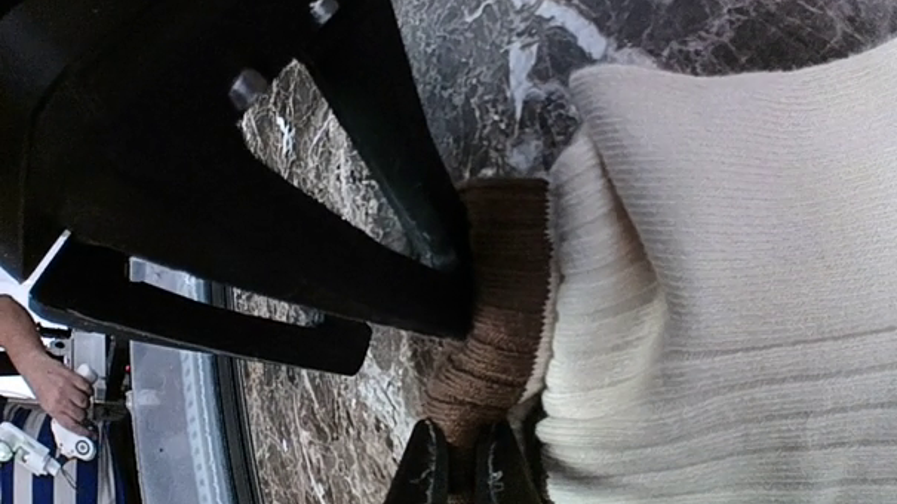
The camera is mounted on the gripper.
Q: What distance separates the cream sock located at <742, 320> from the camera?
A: About 6.1 cm.
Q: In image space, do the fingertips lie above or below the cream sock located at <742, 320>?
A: Below.
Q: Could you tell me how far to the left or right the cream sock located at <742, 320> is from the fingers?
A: 3.9 cm right.
